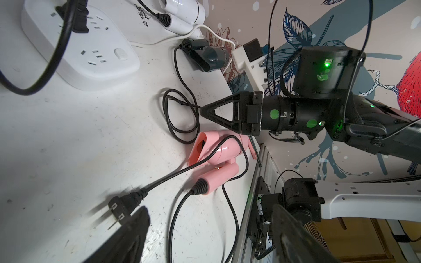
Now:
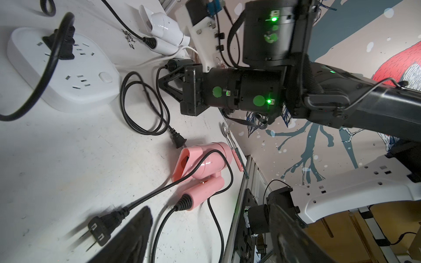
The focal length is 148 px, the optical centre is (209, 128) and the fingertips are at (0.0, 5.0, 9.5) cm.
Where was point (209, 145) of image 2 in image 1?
[226, 131]
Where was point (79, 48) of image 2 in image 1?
[93, 21]
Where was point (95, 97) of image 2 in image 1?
[111, 74]
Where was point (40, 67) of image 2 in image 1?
[54, 39]
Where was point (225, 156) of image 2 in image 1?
[242, 143]
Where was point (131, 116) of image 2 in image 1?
[147, 98]
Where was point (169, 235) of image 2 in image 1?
[185, 217]
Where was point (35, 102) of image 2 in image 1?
[50, 76]
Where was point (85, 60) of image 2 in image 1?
[99, 34]
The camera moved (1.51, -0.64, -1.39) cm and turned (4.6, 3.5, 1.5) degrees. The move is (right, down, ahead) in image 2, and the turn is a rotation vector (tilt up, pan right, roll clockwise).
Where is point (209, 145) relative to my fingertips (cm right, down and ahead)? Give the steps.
Match in image 1: (226, 131)
Lens distortion: small
With the camera's turn undone = (226, 131) rotated by (-4.6, -3.5, -1.5) degrees = (217, 143)
Shift in x = 217 − 209 = 8 px, too small to triangulate
Depth ≈ 31.8 cm
Right of the camera ≈ 0.1 cm
Down from the camera ≈ 3.5 cm
Offset = (right, down, depth) − fingertips = (0.1, 3.5, 31.8) − (0.0, 5.0, 9.5) = (0.1, -1.5, 22.3) cm
Is that point where the fingertips would close? no
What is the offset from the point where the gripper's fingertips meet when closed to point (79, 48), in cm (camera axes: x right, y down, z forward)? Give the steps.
Match in image 1: (93, 21)
Lens distortion: small, but non-square pixels can throw off triangulation
Depth ≈ 20.5 cm
Right of the camera ≈ -18.1 cm
Down from the camera ≈ -10.4 cm
Offset = (right, down, depth) − fingertips = (-18.1, -10.4, 20.5) − (0.0, 5.0, 9.5) = (-18.1, -15.4, 11.0) cm
Is that point where the fingertips would close? no
